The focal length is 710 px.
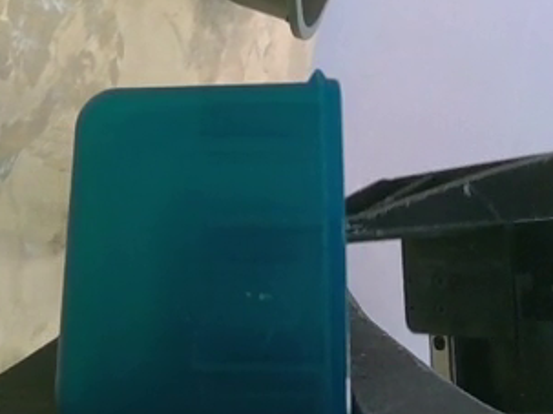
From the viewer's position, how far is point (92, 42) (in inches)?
12.35

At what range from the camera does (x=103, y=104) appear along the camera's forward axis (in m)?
0.077

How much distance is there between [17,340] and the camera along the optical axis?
0.317 m

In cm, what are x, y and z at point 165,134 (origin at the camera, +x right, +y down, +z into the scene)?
(-1.2, -0.8, 7.6)

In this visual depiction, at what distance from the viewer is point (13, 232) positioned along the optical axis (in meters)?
0.292

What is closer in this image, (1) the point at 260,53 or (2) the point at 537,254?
(2) the point at 537,254

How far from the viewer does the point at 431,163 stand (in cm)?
83.7

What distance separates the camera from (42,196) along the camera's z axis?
30.6 cm

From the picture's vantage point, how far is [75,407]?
71mm

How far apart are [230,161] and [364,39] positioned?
2.666 feet

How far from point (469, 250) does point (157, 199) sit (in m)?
0.199

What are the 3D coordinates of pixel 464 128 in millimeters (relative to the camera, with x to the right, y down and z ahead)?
(221, -93, 831)

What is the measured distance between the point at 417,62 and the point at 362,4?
0.099 m

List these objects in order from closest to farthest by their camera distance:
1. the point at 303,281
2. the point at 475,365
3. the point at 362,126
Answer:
the point at 303,281
the point at 475,365
the point at 362,126

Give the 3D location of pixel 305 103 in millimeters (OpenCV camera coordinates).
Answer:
(3, -11, 76)

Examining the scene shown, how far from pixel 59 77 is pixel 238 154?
9.52 inches

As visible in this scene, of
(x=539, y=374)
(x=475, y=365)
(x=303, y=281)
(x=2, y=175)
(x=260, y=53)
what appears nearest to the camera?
(x=303, y=281)

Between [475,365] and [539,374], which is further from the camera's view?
[475,365]

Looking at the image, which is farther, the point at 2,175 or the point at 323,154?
the point at 2,175

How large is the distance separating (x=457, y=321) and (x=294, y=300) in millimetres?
197

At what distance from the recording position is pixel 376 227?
224 millimetres

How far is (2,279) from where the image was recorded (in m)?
0.292
